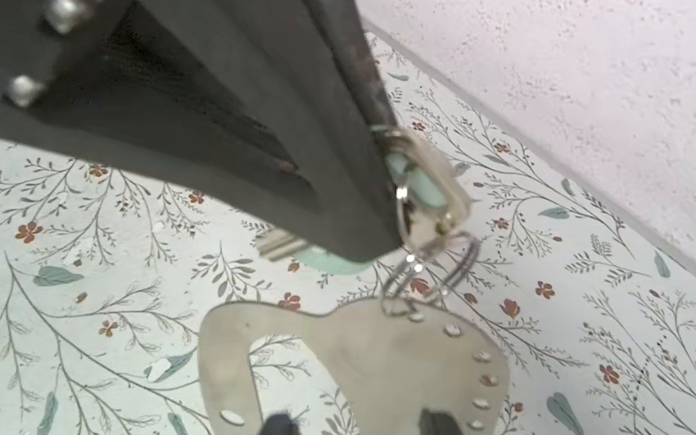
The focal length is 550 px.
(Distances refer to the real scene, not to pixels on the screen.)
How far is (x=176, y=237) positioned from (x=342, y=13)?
15.46 inches

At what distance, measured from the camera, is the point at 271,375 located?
0.389 meters

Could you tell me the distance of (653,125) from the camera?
20.86 inches

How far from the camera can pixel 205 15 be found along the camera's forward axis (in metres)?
0.065

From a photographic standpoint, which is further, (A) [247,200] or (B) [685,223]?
(B) [685,223]

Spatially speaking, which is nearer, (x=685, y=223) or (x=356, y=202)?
(x=356, y=202)

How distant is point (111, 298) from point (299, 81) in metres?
0.376

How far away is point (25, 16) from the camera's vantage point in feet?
0.224

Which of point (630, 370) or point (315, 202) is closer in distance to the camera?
point (315, 202)

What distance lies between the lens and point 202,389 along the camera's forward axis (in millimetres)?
371

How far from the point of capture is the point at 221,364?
38.0 centimetres

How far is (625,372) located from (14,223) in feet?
1.574

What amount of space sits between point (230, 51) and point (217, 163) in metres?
0.029

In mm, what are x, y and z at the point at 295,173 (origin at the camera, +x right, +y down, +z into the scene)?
(-9, -8, 98)

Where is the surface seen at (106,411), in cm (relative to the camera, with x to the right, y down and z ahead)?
(-14.7, 10.7, 35.9)

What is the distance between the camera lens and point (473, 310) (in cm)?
44.6

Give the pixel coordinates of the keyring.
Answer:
[413,266]

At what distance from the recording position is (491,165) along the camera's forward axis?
0.568 metres
